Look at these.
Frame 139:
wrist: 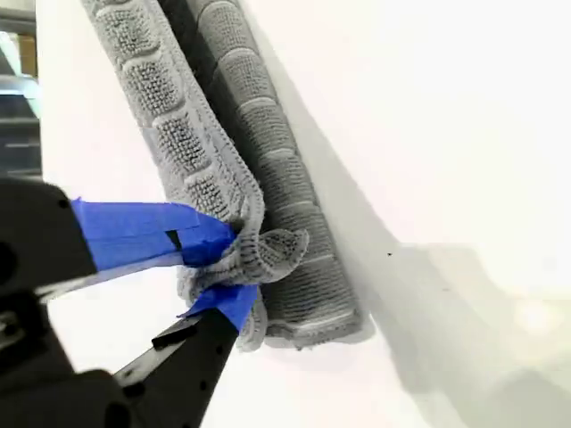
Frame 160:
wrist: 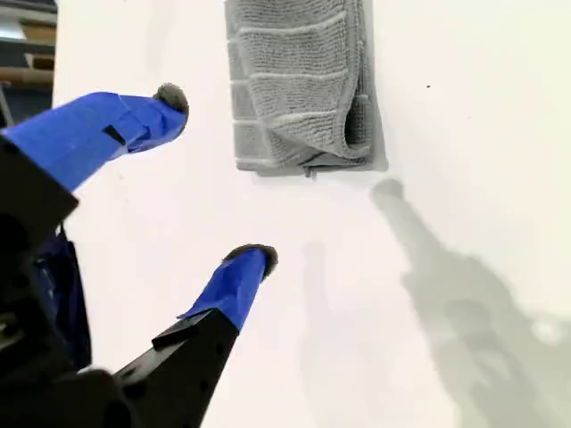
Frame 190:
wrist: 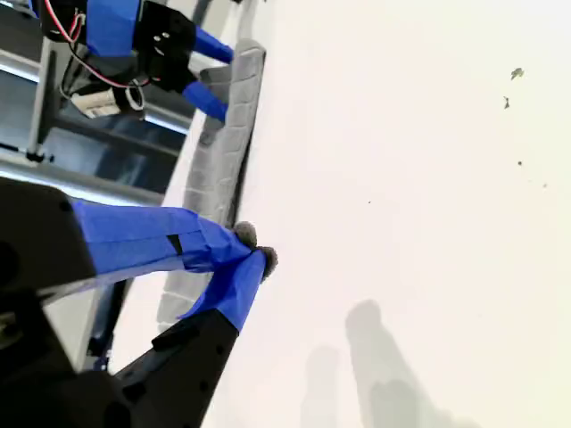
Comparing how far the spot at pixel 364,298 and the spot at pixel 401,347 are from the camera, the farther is the spot at pixel 364,298.
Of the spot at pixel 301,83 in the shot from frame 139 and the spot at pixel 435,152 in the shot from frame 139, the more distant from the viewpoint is the spot at pixel 301,83 in the shot from frame 139.
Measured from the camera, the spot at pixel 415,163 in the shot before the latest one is 7.8 inches away.
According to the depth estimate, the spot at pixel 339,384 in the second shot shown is 10.3 inches from the camera.
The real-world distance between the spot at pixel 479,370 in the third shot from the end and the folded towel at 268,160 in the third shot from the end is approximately 4.4 inches.
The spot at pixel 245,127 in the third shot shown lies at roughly 14.2 inches from the camera.
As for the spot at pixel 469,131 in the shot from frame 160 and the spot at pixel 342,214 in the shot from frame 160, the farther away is the spot at pixel 342,214 in the shot from frame 160.
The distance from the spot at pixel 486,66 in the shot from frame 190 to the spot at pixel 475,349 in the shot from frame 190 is 3.5 inches.
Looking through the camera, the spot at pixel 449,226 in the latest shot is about 5.0 inches away.
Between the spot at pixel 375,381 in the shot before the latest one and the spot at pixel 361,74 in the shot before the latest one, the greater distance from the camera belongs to the spot at pixel 375,381 in the shot before the latest one.
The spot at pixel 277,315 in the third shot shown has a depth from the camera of 8.4 inches.
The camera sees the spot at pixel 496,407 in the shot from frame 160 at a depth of 7.4 inches.
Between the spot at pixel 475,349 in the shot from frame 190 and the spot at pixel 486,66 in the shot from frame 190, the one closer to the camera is the spot at pixel 475,349 in the shot from frame 190.
